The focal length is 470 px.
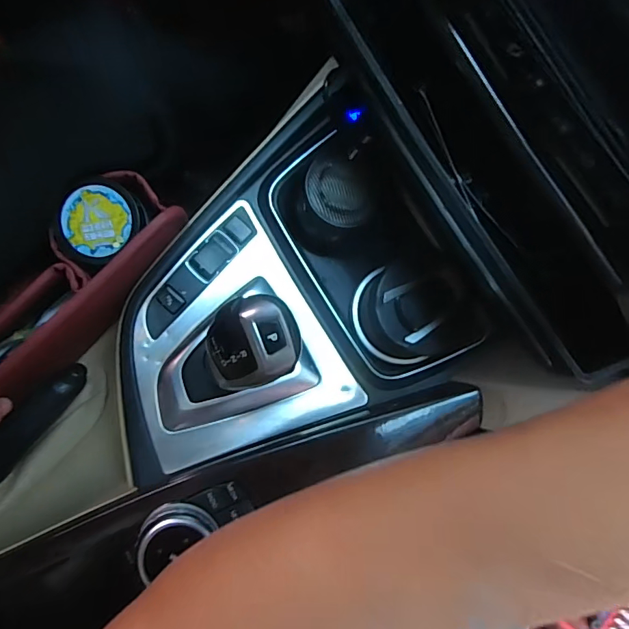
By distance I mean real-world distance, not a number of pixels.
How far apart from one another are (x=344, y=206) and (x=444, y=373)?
0.489ft

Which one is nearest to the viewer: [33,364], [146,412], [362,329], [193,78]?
[33,364]

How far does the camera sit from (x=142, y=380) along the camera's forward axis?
0.343 metres

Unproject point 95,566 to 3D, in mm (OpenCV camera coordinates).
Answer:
(-198, 229, 386)

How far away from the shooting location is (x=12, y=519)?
339mm

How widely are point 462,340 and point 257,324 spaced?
0.201m

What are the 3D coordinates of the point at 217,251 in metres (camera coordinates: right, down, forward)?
(-0.077, -0.048, 0.361)

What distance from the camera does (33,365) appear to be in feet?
1.006

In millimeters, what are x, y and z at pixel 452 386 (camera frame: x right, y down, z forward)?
(101, 55, 364)

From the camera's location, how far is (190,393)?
342 millimetres

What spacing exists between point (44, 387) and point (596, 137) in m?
0.368

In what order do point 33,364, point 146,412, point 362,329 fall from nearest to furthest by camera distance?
point 33,364 < point 146,412 < point 362,329

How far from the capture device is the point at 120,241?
0.322 metres

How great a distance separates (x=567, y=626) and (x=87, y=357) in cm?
75.5

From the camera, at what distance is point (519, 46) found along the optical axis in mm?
223

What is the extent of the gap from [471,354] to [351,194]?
6.07 inches

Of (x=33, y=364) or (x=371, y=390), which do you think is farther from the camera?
(x=371, y=390)

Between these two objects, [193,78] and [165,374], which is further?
[193,78]

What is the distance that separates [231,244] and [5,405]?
8.22 inches

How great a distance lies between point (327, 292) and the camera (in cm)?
38.9

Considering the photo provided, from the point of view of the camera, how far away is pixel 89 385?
391 mm

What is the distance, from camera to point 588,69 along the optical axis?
211mm

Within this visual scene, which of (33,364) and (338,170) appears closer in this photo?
(33,364)
